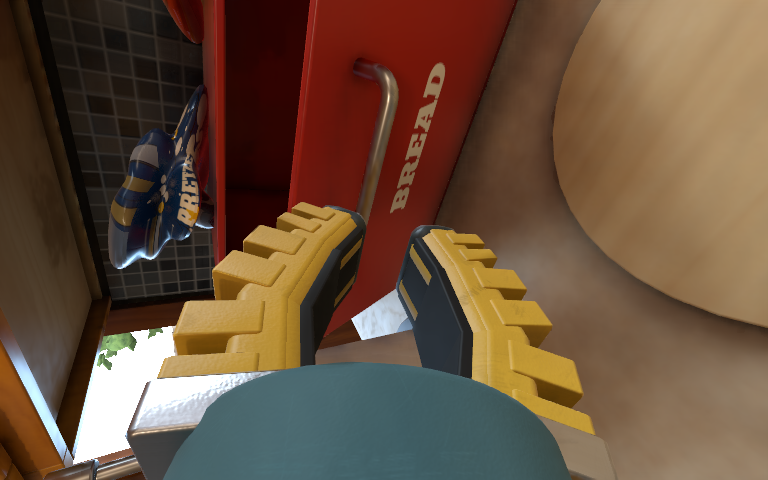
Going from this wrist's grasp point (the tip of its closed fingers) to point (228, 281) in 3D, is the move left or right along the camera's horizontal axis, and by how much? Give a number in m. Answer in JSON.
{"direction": "left", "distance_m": 0.036}

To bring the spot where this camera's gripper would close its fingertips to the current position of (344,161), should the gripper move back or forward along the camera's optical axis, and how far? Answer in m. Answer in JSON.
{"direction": "forward", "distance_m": 0.098}

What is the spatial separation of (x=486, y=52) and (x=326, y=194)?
8.12 inches

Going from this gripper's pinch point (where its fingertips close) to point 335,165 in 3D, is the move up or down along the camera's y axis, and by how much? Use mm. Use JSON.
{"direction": "up", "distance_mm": 59}

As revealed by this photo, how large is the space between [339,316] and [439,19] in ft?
0.86

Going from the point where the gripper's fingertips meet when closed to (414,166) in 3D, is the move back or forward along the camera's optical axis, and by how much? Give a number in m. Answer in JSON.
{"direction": "forward", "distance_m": 0.175}

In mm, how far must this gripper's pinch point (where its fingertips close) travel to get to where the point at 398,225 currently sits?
213

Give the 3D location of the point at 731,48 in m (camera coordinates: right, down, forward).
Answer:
(0.186, -0.102, 0.173)

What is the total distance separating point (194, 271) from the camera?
0.60 m

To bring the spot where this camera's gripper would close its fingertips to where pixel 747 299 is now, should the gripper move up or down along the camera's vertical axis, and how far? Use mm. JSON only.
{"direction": "down", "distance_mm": 21}

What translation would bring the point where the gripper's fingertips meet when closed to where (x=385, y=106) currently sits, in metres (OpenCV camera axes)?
(0.002, -0.083, 0.059)

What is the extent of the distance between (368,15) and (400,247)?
22.9 centimetres

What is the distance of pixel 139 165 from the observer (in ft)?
0.95

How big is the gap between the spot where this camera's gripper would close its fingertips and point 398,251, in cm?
24.4

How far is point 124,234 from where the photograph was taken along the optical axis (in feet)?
0.89

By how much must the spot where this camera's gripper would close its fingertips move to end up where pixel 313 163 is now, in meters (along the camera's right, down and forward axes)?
(-0.041, -0.056, 0.077)

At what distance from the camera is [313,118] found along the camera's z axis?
17.8 cm

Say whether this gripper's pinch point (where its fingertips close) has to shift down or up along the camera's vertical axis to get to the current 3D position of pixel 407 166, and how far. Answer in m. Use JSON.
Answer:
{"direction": "up", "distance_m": 0.074}

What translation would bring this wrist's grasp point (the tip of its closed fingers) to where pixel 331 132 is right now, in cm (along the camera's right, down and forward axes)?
(-3.0, -7.4, 7.6)

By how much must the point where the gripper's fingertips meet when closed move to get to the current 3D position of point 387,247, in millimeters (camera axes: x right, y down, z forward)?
(4, -2, 216)
